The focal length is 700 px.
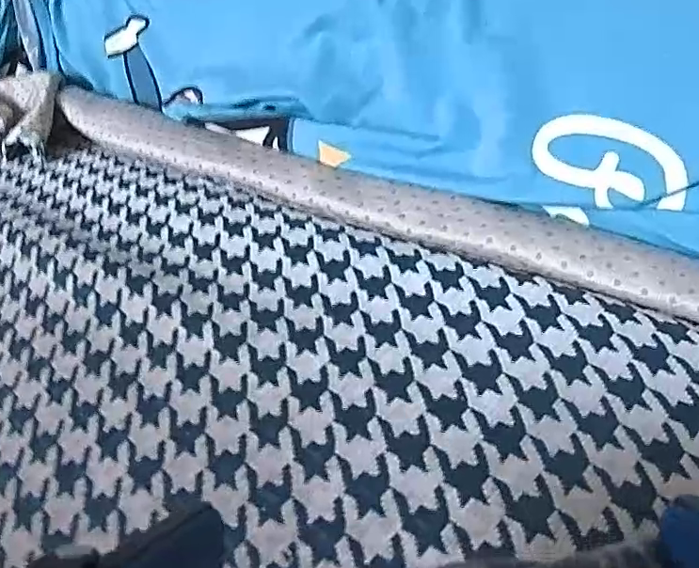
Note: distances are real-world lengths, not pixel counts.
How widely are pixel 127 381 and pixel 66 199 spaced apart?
0.701 ft

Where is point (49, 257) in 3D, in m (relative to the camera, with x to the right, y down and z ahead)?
(-0.170, -0.018, 0.370)

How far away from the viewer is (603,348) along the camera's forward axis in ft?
0.833

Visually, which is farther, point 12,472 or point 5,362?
point 5,362

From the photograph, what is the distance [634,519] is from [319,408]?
0.387ft

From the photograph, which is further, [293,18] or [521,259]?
[293,18]

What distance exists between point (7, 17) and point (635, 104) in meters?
0.568

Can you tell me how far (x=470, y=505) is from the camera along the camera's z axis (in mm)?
206

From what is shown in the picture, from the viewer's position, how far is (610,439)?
0.711 ft

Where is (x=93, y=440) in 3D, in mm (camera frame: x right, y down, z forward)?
(-102, 59, 257)

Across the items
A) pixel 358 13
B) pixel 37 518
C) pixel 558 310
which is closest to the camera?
pixel 37 518

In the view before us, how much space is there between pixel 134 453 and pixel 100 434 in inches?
0.82

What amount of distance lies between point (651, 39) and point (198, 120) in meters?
0.299

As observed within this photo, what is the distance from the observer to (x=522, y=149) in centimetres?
32.9

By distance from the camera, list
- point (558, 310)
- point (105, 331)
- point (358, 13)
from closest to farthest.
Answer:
point (558, 310)
point (105, 331)
point (358, 13)

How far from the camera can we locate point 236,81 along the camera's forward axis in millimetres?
449

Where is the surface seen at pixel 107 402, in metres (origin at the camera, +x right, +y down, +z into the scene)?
(-0.101, 0.047, 0.275)

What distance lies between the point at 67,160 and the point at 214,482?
0.370 m

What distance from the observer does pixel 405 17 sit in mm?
357

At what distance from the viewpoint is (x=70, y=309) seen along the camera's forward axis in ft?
1.097

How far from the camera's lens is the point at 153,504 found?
8.96 inches

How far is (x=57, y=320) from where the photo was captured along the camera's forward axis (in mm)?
329

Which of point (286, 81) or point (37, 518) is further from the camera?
point (286, 81)
